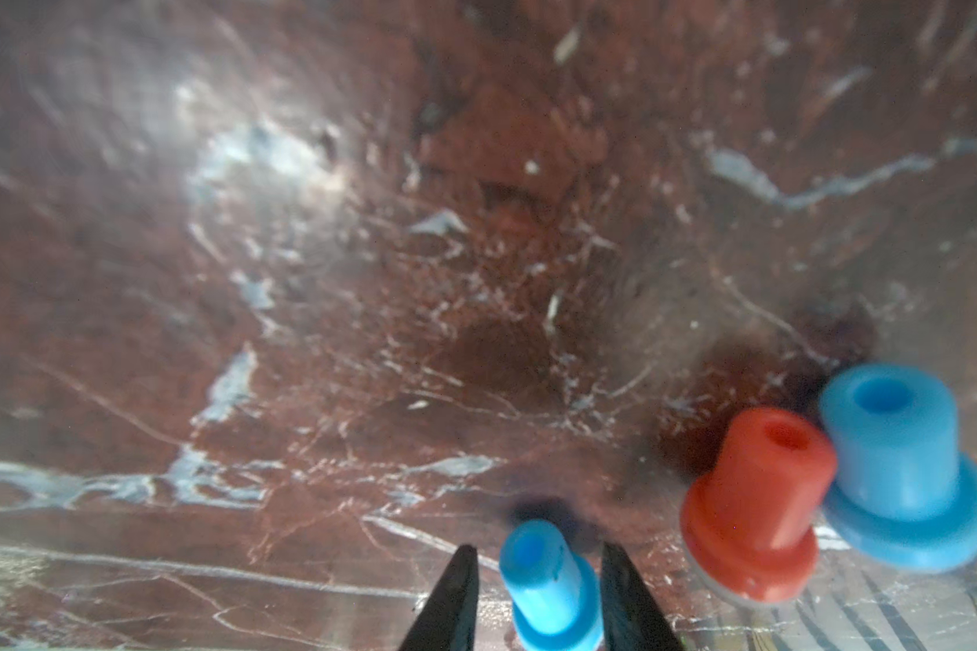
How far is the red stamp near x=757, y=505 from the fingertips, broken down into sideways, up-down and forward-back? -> right by 1.6 inches / up by 1.2 inches / back by 0.4 inches
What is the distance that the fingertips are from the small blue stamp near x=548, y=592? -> 0.2 inches
